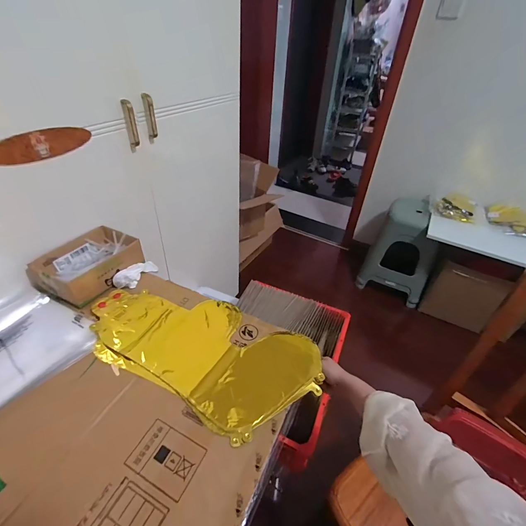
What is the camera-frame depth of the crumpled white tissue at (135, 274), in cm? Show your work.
Edge pixels: (114, 285), (156, 265)
Physical span across the view ≈ 10.7 cm
Span in pixels = √((156 - 114)² + (285 - 265)²) = 47 px
Focal length ≈ 290 px
Distance = focal length × physical span / span in pixels = 290 × 10.7 / 47 = 66.0 cm
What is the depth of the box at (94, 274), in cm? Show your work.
Edge pixels: (39, 291), (138, 239)
Physical span across the view ≈ 25.0 cm
Span in pixels = √((138 - 39)² + (291 - 239)²) = 112 px
Distance = focal length × physical span / span in pixels = 290 × 25.0 / 112 = 64.7 cm
